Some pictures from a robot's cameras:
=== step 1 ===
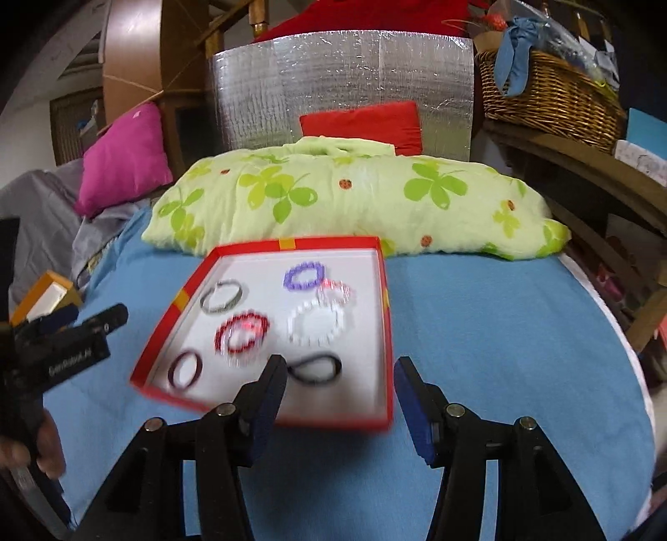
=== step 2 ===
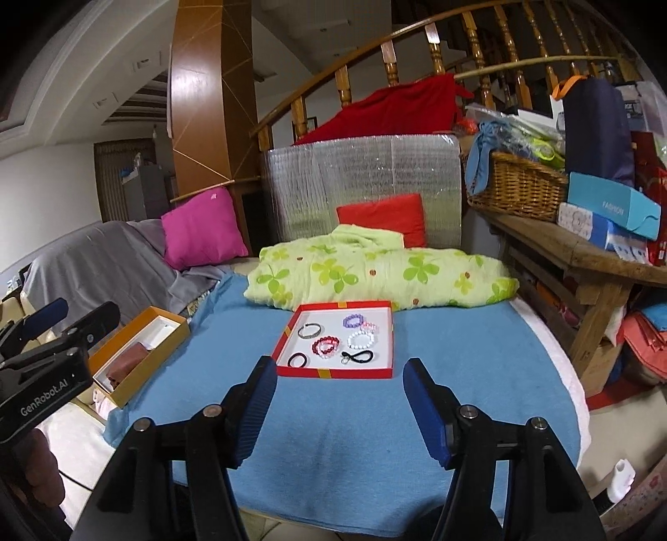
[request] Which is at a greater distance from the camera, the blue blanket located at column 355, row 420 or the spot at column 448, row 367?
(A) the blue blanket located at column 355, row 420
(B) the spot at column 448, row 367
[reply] B
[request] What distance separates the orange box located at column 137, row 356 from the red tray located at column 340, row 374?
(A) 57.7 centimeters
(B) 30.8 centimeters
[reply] A
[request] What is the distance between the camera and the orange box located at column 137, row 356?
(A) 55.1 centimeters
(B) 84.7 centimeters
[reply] A
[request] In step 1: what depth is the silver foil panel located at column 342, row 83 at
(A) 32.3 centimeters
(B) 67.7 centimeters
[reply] B
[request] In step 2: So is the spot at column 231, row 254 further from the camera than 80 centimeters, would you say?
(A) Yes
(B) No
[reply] A
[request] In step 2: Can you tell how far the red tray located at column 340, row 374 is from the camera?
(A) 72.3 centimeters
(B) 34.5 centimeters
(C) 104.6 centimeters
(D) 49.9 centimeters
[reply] D
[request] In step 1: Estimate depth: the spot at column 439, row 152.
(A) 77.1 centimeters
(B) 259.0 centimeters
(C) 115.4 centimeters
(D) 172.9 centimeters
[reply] A
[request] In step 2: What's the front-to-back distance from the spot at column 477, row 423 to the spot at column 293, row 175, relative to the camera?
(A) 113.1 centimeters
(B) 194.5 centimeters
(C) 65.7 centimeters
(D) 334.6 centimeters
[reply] A
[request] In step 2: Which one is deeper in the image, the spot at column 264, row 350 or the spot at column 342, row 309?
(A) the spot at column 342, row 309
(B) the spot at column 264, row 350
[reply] A
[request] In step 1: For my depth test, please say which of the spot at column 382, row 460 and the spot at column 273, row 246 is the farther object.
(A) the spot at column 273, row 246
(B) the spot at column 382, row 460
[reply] A
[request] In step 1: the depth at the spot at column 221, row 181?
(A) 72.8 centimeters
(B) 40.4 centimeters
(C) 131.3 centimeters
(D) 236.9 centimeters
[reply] B
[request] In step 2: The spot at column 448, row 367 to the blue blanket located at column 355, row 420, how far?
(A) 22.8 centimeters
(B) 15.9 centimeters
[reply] A
